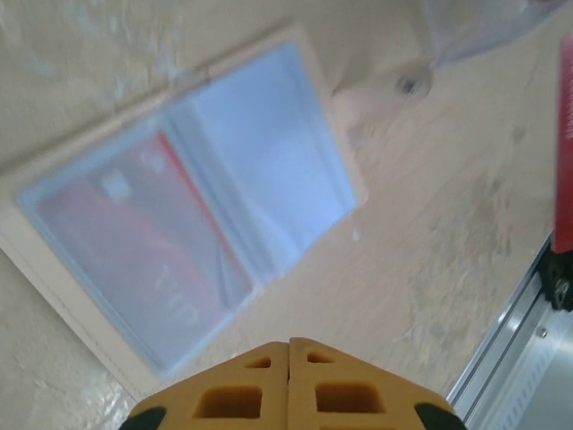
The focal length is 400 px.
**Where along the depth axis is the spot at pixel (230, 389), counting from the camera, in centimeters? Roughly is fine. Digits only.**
7

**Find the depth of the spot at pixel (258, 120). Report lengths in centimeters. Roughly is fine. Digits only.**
19

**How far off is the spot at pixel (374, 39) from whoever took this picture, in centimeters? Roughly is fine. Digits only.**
24

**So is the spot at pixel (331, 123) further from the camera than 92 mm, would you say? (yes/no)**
yes

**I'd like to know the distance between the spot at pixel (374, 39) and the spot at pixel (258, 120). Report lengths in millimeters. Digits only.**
98

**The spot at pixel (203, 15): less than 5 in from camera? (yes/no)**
no

